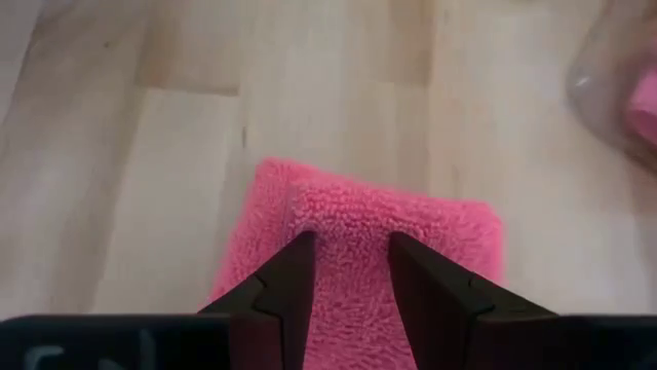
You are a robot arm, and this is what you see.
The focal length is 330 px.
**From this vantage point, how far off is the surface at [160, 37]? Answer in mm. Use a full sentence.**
Measured from the camera, the surface at [160, 37] is 154 mm away.

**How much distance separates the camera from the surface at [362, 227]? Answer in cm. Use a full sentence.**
Seen from the camera, the surface at [362, 227] lies at a depth of 11.8 cm.

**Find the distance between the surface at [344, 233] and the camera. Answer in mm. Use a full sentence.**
The surface at [344, 233] lies at roughly 118 mm from the camera.

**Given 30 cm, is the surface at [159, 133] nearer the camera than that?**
yes

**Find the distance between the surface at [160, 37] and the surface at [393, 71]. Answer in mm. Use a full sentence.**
The vector from the surface at [160, 37] to the surface at [393, 71] has a length of 113 mm.

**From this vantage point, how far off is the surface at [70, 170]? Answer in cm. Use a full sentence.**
The estimated depth of the surface at [70, 170] from the camera is 13.5 cm.

